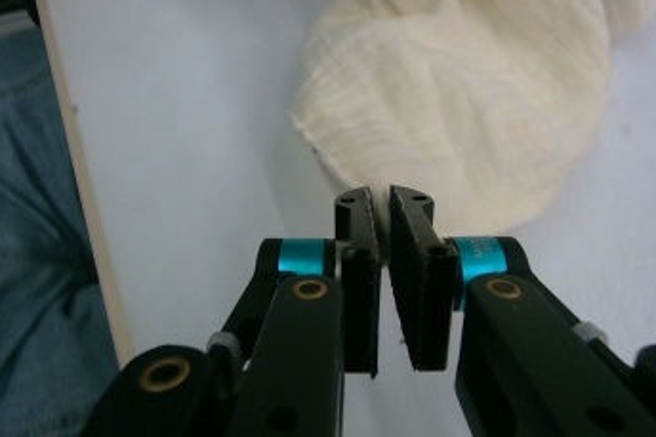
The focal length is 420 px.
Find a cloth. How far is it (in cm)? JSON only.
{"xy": [449, 107], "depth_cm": 16.0}
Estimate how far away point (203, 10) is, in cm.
22.7
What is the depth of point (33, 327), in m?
0.243
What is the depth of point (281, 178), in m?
0.174
